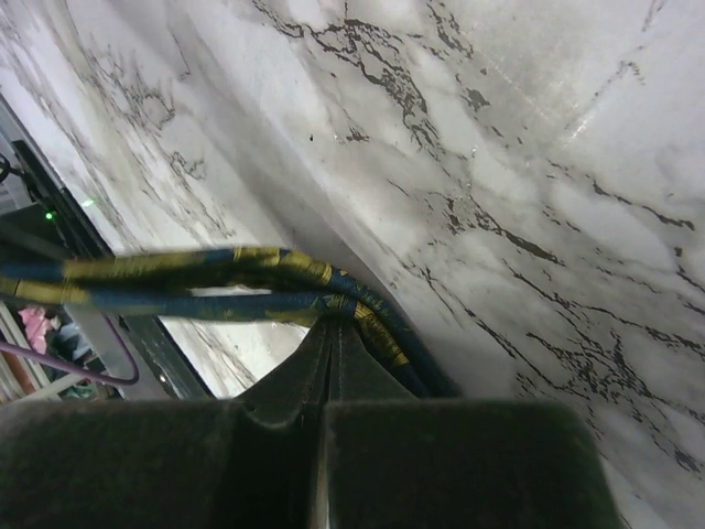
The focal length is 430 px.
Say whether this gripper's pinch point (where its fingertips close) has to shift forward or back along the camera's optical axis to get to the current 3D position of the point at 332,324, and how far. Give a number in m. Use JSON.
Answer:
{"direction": "back", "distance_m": 0.019}

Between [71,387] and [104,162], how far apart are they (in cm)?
198.4

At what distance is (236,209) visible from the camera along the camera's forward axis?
0.178m

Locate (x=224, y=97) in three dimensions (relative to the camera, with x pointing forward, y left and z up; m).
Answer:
(0.148, 0.045, 0.058)

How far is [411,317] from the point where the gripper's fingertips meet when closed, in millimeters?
30

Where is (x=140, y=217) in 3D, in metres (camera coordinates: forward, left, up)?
(0.273, 0.136, 0.031)

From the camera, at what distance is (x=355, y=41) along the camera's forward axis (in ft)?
0.330

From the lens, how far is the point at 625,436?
3.80 inches

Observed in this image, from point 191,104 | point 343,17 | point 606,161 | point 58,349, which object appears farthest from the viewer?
point 58,349

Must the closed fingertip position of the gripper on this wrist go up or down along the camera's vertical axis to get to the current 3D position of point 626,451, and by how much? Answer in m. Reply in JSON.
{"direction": "down", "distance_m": 0.023}

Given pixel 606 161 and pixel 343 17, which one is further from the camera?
pixel 343 17

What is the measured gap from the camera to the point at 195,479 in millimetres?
31

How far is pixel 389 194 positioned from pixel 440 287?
1.11 inches

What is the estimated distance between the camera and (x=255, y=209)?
0.167 meters

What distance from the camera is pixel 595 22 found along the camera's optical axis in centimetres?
6.7

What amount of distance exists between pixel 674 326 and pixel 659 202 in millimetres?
24

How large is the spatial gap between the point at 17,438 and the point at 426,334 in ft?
0.351

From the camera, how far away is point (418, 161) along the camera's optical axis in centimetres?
10.3

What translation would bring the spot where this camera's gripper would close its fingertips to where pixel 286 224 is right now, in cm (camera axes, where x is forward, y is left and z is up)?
(0.7, 1.9, 3.5)

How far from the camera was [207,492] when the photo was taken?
31 mm

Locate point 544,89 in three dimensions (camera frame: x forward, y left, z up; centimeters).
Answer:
(7.7, -3.4, 3.2)

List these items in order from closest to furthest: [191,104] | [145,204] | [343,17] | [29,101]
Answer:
1. [343,17]
2. [191,104]
3. [145,204]
4. [29,101]

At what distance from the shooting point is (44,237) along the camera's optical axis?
0.408 metres

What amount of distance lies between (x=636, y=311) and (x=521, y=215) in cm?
2.9

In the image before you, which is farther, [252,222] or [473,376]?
[252,222]

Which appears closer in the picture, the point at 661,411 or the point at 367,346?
the point at 661,411

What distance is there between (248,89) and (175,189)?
3.75 inches
